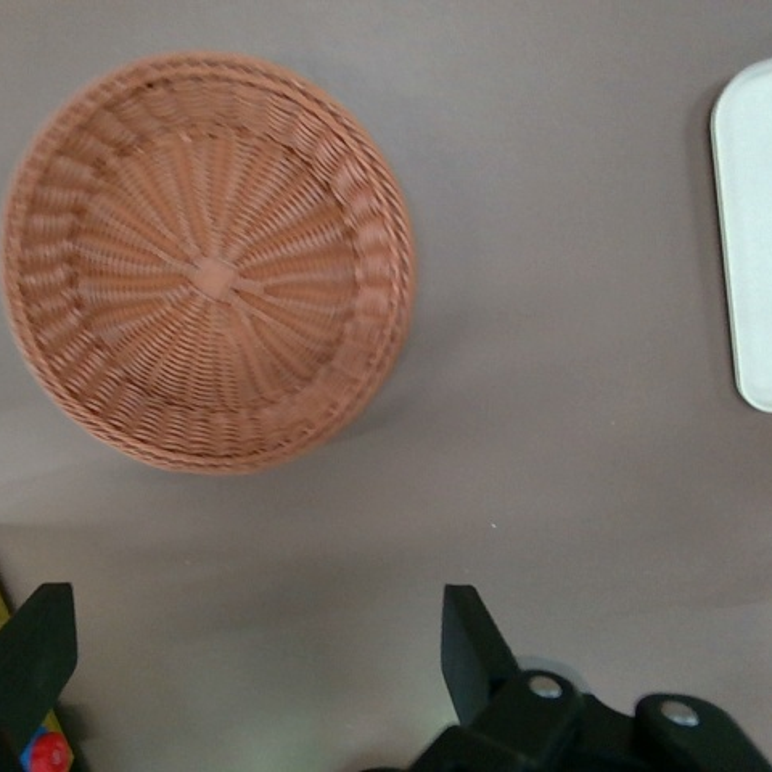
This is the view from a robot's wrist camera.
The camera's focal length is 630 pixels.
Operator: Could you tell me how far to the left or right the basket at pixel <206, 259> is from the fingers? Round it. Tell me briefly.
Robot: Approximately 6 centimetres left.
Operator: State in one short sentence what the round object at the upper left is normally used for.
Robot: It is normally used for holding or serving things such as bread or fruit.
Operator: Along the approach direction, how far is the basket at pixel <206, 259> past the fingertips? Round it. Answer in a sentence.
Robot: It's 34 centimetres.
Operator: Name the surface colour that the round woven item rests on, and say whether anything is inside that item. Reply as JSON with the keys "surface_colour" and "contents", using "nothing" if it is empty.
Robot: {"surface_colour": "grey", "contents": "nothing"}
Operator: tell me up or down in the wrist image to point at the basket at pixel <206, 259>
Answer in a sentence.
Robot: I'd say up.
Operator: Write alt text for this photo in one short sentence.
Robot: A robot gripper's view of an empty round wicker basket on a grey surface, with part of a white object at the right edge.
